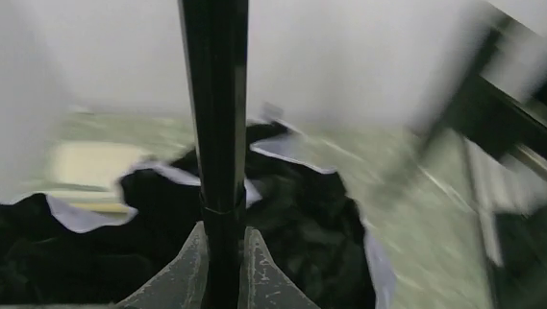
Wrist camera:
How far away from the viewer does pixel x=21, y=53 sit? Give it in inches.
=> 25.6 in
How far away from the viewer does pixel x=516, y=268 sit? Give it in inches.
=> 20.7 in
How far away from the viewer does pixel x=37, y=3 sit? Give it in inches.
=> 25.5 in
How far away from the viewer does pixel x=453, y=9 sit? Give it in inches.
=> 22.9 in
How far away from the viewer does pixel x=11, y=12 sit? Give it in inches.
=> 24.6 in
